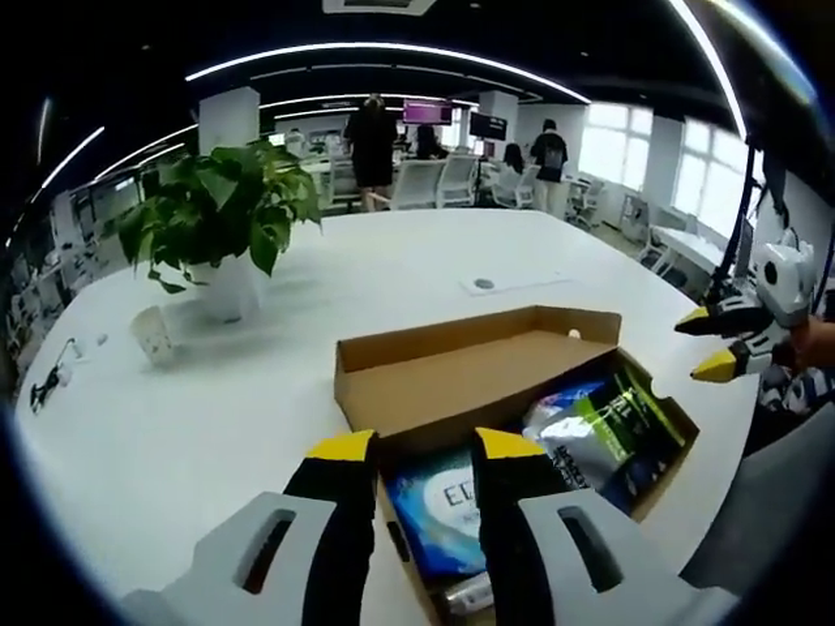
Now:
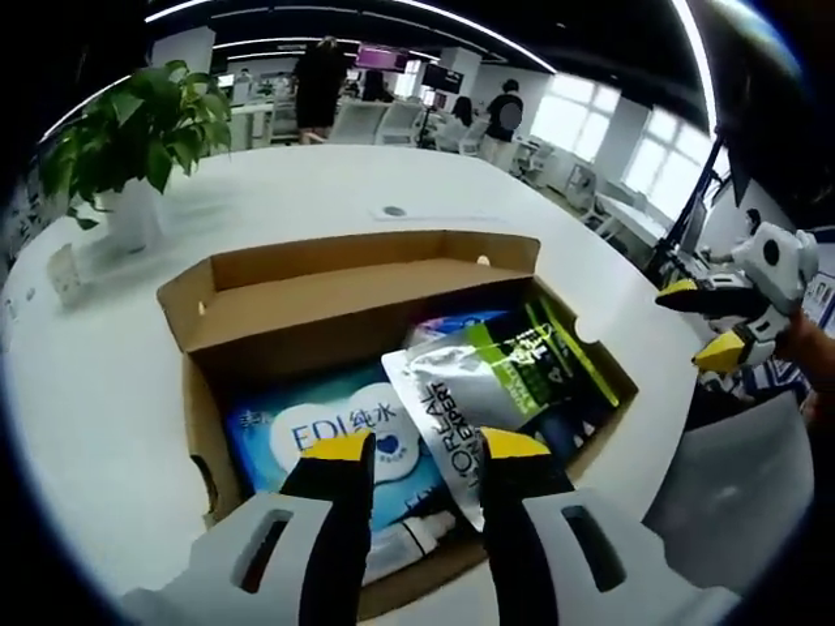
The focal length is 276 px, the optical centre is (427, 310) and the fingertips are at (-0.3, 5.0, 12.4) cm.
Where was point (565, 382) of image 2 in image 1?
[645, 433]
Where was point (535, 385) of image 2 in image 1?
[624, 438]
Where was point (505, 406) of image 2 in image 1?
[605, 456]
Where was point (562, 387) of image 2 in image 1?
[643, 437]
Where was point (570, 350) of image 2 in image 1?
[648, 406]
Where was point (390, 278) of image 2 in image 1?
[501, 356]
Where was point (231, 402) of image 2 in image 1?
[391, 472]
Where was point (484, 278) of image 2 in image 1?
[581, 355]
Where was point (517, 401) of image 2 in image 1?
[613, 451]
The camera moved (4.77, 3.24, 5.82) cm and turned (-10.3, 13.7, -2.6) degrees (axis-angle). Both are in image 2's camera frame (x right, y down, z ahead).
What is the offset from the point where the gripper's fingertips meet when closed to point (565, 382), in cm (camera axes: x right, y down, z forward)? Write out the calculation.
Same point in image 1: (645, 433)
Lens distortion: too large to triangulate
Estimated depth ≈ 18.6 cm
Right of the camera ≈ 10.5 cm
Down from the camera ≈ 5.5 cm
Offset = (right, down, depth) − fingertips = (10.5, 5.5, 18.6) − (-0.3, 5.0, 12.4) = (10.8, 0.5, 6.2) cm
Between the fingers? no
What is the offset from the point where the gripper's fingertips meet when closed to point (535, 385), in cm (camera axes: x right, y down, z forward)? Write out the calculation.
Same point in image 1: (624, 438)
Lens distortion: too large to triangulate
Estimated depth ≈ 17.6 cm
Right of the camera ≈ 7.5 cm
Down from the camera ≈ 5.2 cm
Offset = (right, down, depth) − fingertips = (7.5, 5.2, 17.6) − (-0.3, 5.0, 12.4) = (7.8, 0.2, 5.2) cm
Between the fingers? no
